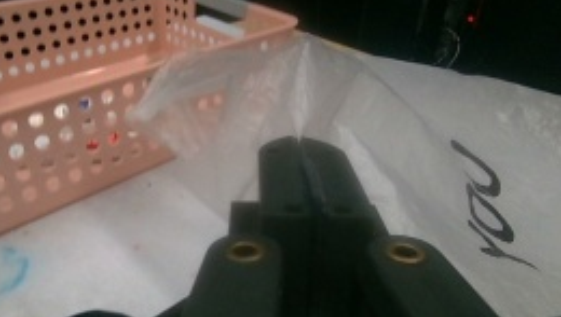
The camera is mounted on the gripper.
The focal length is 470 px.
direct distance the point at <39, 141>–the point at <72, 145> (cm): 2.0
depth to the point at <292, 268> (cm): 8.1
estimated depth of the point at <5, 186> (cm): 26.6
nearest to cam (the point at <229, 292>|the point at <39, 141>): point at <229, 292>
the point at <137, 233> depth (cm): 28.6
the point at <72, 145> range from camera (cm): 28.5
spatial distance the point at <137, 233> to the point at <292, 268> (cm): 22.6
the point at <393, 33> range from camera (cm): 164.6
